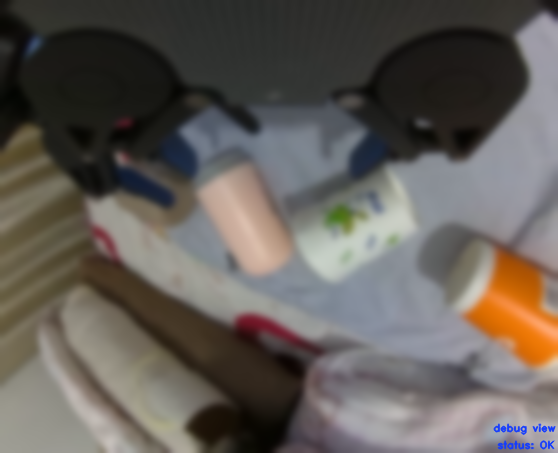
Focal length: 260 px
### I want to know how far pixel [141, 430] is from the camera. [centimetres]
30.1 cm

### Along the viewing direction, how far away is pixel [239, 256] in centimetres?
24.9 cm

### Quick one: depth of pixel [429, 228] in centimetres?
19.7 cm

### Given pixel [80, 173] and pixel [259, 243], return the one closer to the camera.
pixel [80, 173]

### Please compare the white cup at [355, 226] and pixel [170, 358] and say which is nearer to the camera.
the white cup at [355, 226]

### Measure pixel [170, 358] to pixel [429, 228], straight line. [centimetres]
44.1 cm

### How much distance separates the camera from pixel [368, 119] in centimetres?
6.8 cm

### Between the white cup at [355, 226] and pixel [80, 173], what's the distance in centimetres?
21.2 cm

